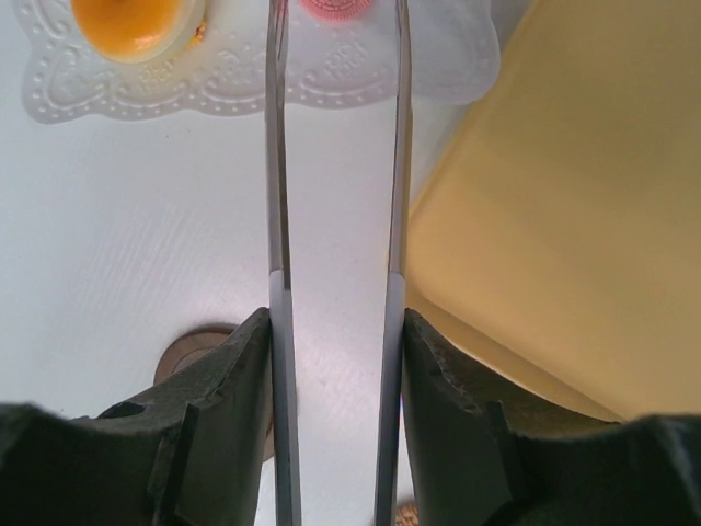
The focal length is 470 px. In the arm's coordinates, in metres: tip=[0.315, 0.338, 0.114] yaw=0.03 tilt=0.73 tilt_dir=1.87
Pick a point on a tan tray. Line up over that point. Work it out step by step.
Tan tray: pixel (605, 247)
Where the gripper would land: (383, 260)
Gap right in the image ≈ 0.104 m
Gap up in the image ≈ 0.011 m
Image right, in the arm's axes = (cos(yaw), sin(yaw)) = (cos(0.03), sin(0.03)) = (1.000, 0.030)
Image up, in the arm's axes = (-sin(yaw), cos(yaw)) = (-0.030, 1.000)
Move = gap right × image right + gap up × image up = 0.104 × (1.000, 0.030) + 0.011 × (-0.030, 1.000) = (0.104, 0.014) m
Goal = tip + move = (0.315, 0.338) + (0.104, 0.014) = (0.419, 0.352) m
Length of the move = √(0.104² + 0.014²) = 0.105 m
Already lined up (within 0.02 m)? 0.105 ≥ 0.02, so no
